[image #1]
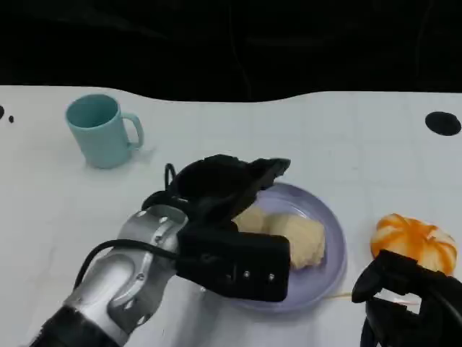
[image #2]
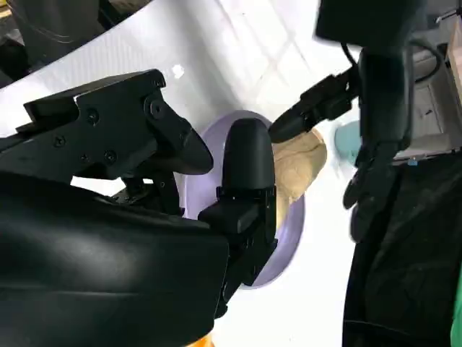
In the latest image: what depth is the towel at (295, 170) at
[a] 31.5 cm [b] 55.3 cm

[a]

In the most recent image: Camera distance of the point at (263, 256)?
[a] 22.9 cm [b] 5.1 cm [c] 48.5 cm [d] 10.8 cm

[d]

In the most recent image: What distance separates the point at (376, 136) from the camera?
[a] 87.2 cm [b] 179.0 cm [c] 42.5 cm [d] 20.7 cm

[d]

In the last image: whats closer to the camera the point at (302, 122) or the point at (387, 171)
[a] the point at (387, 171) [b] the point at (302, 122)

[a]

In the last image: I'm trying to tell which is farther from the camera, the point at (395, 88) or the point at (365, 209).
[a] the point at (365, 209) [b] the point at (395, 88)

[a]

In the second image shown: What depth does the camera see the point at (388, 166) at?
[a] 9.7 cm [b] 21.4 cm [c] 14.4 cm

[b]

